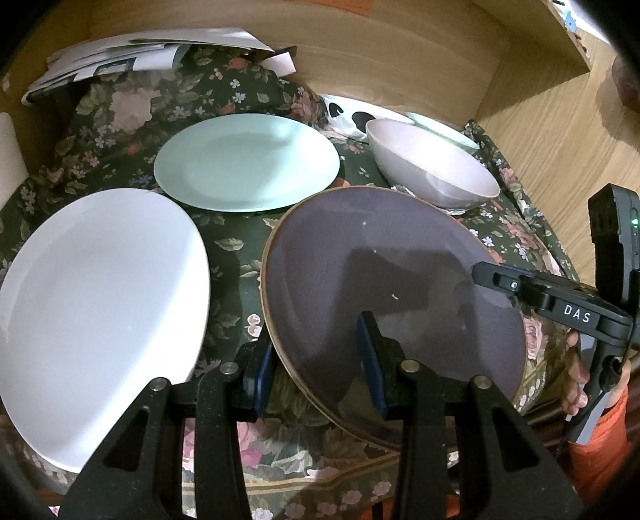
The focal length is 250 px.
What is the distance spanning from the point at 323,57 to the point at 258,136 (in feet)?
0.66

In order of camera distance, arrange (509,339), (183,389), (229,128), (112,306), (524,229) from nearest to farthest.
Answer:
1. (183,389)
2. (112,306)
3. (509,339)
4. (229,128)
5. (524,229)

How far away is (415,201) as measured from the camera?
7.95 inches

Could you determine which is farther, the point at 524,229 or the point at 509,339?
the point at 524,229

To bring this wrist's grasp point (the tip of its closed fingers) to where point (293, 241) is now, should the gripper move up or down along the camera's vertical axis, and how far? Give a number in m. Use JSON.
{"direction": "up", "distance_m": 0.045}

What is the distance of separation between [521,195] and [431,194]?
11.69 inches

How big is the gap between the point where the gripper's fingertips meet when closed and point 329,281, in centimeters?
2.6

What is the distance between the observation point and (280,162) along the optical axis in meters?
0.24

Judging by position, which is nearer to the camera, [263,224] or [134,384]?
[134,384]

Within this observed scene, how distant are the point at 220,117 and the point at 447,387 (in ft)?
1.09

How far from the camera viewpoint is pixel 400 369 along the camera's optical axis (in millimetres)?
78

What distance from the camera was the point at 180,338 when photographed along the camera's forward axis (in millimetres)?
97

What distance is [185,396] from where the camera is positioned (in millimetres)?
67

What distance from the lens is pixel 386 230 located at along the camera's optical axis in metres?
0.19

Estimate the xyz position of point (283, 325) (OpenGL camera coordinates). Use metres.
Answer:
(-0.017, -0.031, -0.110)

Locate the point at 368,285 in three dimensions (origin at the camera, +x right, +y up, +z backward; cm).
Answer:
(3.1, -1.7, -15.6)

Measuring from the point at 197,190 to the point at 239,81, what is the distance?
0.489ft

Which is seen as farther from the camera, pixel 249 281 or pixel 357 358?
pixel 249 281

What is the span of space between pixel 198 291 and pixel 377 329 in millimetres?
88

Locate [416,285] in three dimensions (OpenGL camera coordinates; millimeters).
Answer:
(70, -20, -168)

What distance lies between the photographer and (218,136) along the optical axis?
0.810 feet

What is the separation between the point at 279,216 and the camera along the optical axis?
182 mm

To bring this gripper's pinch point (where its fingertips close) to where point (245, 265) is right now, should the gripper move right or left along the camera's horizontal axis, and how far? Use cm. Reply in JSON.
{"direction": "left", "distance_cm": 4.6}

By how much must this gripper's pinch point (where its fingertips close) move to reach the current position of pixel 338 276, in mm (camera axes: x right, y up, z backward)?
(12, 24, -21)

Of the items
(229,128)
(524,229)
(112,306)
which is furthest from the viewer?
(524,229)

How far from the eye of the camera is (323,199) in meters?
0.17

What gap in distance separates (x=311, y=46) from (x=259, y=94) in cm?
15.5
